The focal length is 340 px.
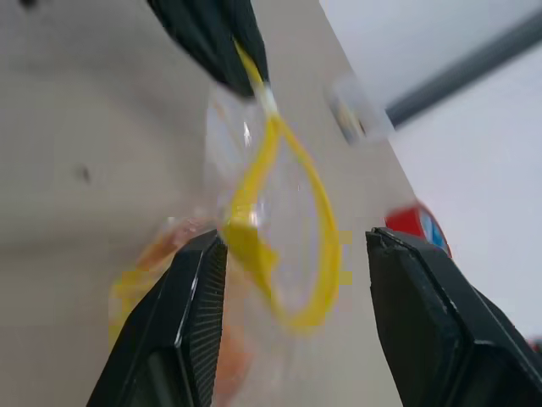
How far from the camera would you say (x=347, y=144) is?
1.656 feet

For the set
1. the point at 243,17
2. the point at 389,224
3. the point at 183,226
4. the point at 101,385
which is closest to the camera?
the point at 101,385

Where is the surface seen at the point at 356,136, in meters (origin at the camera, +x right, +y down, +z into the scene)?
(0.135, -0.100, 0.500)

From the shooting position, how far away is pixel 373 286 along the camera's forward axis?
0.307 feet

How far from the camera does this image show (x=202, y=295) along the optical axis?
71mm

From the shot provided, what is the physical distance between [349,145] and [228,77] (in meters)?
0.385

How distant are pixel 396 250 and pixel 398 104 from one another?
30.70 inches

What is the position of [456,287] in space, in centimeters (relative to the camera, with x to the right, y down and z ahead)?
(3.8, 1.6, 6.5)

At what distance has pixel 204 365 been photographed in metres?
0.070

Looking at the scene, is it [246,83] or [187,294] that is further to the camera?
[246,83]

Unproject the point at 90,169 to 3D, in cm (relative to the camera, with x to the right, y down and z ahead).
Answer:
(-9.9, -1.9, 18.7)

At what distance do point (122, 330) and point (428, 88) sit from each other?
0.823 meters

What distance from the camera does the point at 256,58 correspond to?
0.505 ft

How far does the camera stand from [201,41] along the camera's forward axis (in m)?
0.146

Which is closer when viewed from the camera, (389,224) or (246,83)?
(246,83)

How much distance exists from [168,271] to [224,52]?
11.2 centimetres

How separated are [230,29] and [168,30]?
2.8 cm

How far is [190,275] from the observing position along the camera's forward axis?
0.238ft

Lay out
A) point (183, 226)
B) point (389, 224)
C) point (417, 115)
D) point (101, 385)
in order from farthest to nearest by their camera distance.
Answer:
point (417, 115) → point (389, 224) → point (183, 226) → point (101, 385)

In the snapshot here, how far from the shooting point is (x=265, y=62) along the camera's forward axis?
161 millimetres

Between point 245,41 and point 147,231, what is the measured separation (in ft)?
0.387

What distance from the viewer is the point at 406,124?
745 mm

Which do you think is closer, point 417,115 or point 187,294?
point 187,294
